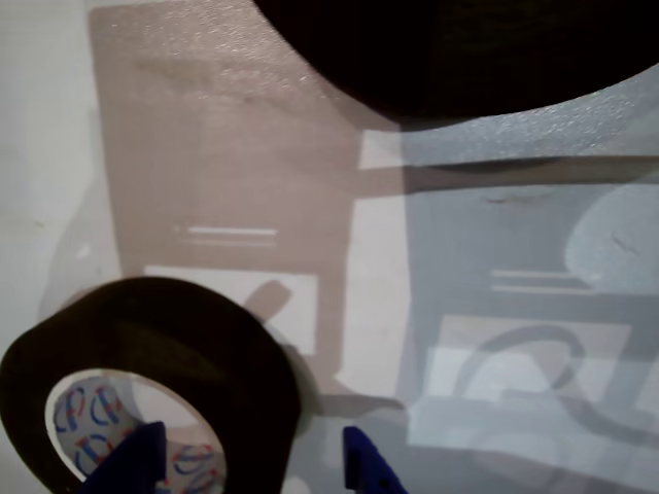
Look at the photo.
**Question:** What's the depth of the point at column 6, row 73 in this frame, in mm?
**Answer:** Close to 59 millimeters.

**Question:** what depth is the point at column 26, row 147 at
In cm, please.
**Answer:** Roughly 6.4 centimeters from the viewpoint.

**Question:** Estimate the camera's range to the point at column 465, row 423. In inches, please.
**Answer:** Maybe 2.9 inches.

